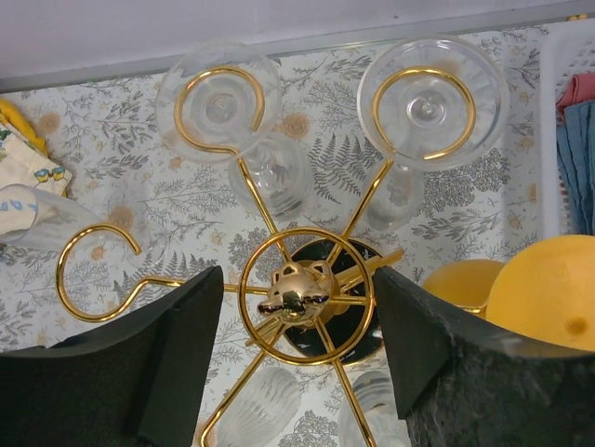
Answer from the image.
Question: distance camera pixel 371,112
[cm]
Answer: Approximately 17.6 cm

Question: Of pixel 151,311 and pixel 242,294, which is a longer way from the camera?
Answer: Pixel 242,294

Question: How far is pixel 238,60 from where the picture was taken, in cm?
Answer: Approximately 19.2 cm

Question: Please estimate how far pixel 151,311 lies from pixel 371,112. [cm]
Answer: Approximately 13.4 cm

Question: Who is nearer to the camera, pixel 546,284 or pixel 568,50?
Answer: Pixel 546,284

Question: How far does the camera sit from pixel 128,350, in cm?
Answer: Approximately 7.0 cm

Question: Taking depth into account, what's the distance between pixel 568,50 and pixel 128,350, in cm?
Answer: Approximately 50.1 cm

Question: Give the 3D distance separating pixel 238,60 and pixel 242,294. [cm]
Answer: Approximately 12.3 cm

